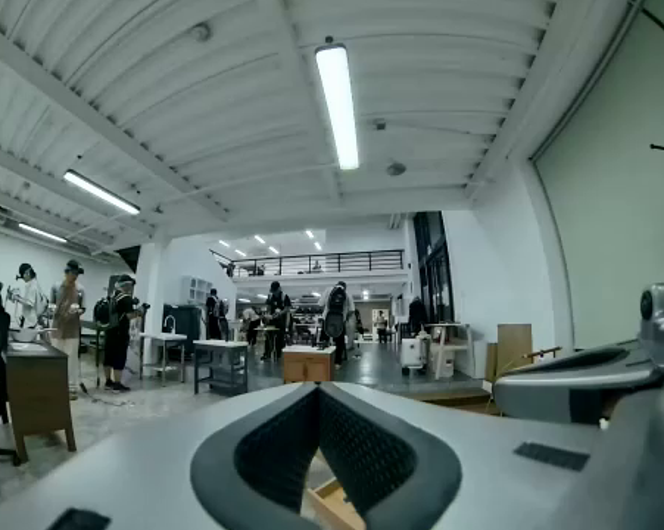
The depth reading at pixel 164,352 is 293 centimeters.
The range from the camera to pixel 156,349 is 319 centimeters.
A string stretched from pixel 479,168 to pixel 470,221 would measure 91 centimeters.
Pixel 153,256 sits 352 centimeters from the camera.
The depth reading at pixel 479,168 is 247 centimeters.
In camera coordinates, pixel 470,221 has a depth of 314 centimeters.
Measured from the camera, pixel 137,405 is 179 centimeters away.
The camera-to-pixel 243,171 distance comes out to 257 centimeters.
